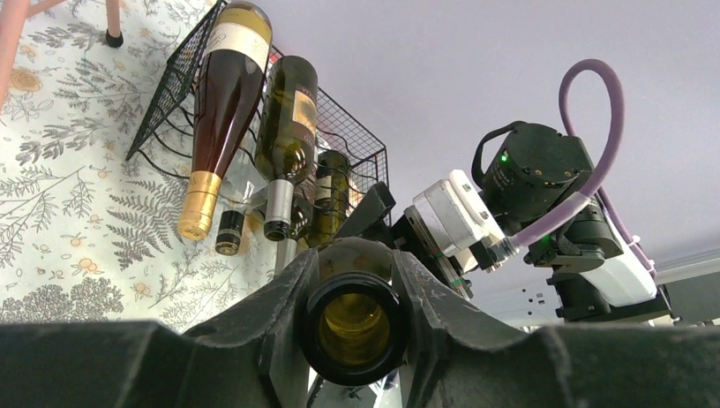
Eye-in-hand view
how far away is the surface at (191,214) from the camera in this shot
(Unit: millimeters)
352mm, roughly.
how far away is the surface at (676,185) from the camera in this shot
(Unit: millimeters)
715mm, roughly.
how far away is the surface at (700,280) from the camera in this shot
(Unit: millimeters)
743mm, roughly.
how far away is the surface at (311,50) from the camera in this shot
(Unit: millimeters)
804mm, roughly.
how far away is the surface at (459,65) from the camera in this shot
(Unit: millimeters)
731mm, roughly.
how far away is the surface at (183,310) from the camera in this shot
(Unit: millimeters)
456mm, roughly.
